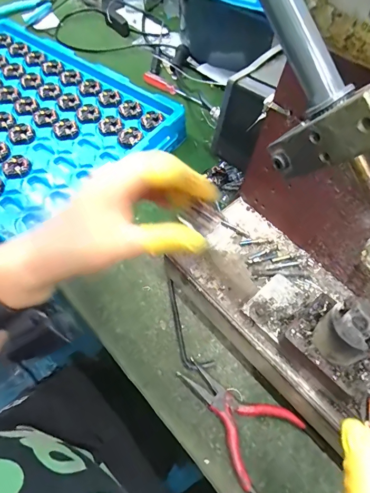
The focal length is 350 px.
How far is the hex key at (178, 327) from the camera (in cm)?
33.1
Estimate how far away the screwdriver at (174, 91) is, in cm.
52.0
